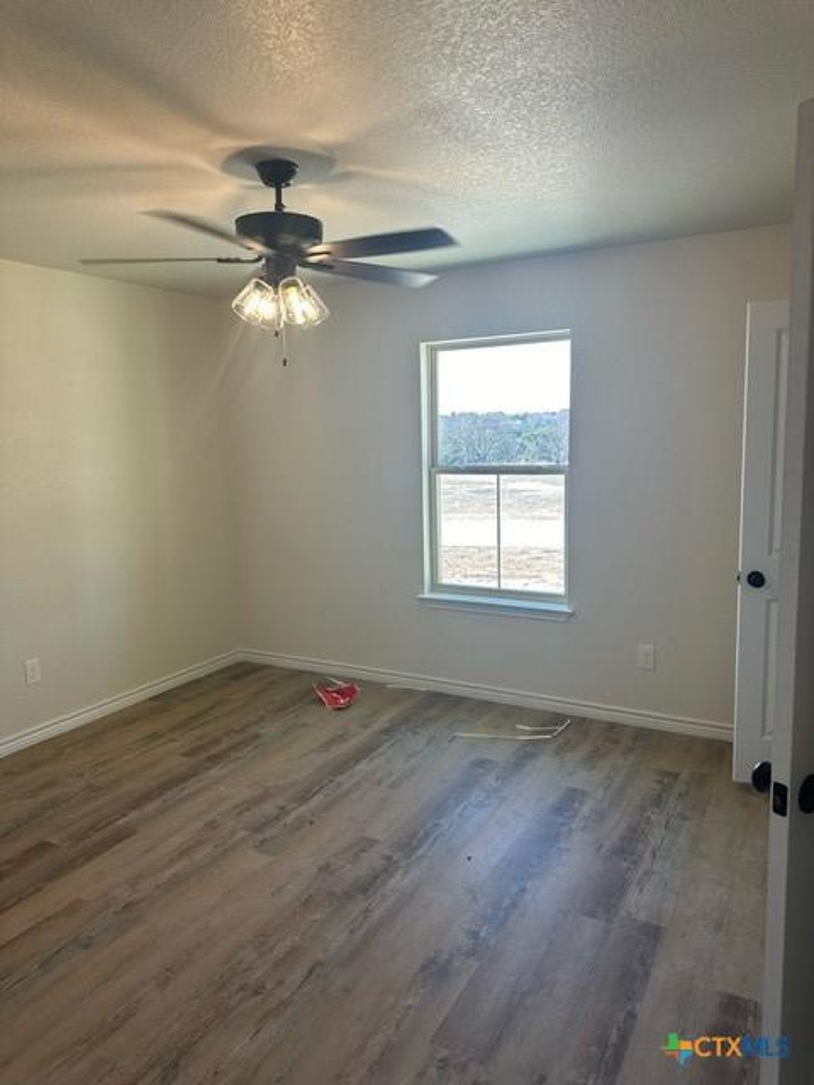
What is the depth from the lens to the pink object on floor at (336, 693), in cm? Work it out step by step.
Edge pixels: (315, 693), (358, 693)
True span parallel to the image plane: about 25.4 cm
Apparent span = 358 - 315 = 43 px
Focal length: about 730 px
Depth = focal length * true span / apparent span = 730 * 25.4 / 43 = 431.2 cm
